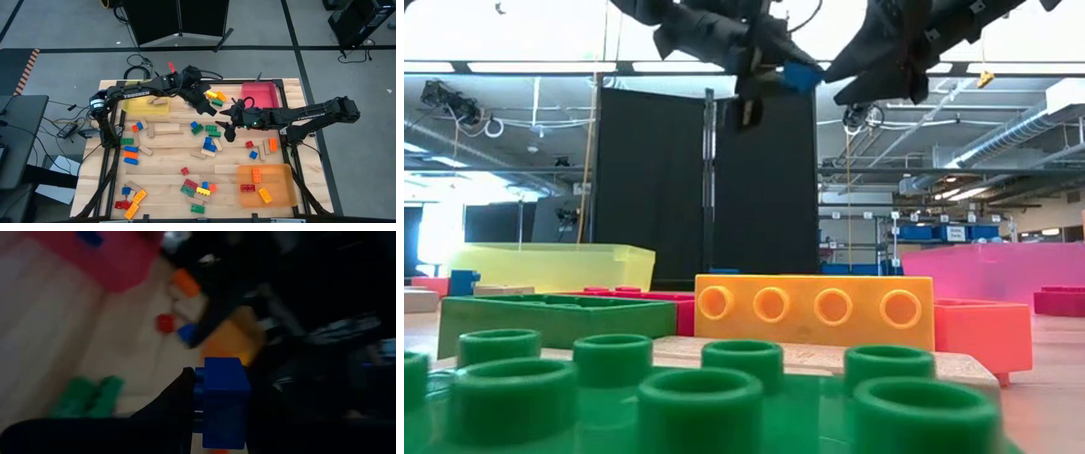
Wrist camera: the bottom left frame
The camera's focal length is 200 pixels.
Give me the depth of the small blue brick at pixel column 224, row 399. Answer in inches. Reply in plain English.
Roughly 3.2 inches.
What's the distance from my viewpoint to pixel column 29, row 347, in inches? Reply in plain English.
Maybe 9.7 inches.
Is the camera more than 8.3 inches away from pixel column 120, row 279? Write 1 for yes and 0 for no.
1
